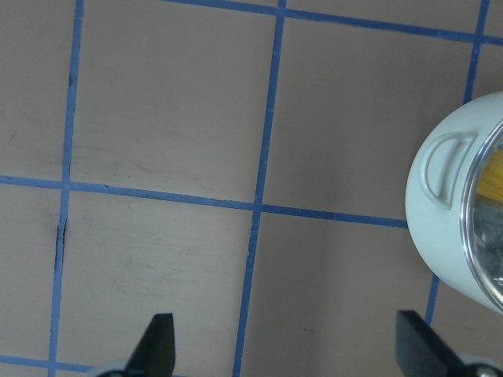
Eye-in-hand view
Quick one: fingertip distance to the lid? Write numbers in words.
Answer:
three hundred thirty-four millimetres
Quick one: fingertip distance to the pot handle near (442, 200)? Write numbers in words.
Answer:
two hundred sixty-two millimetres
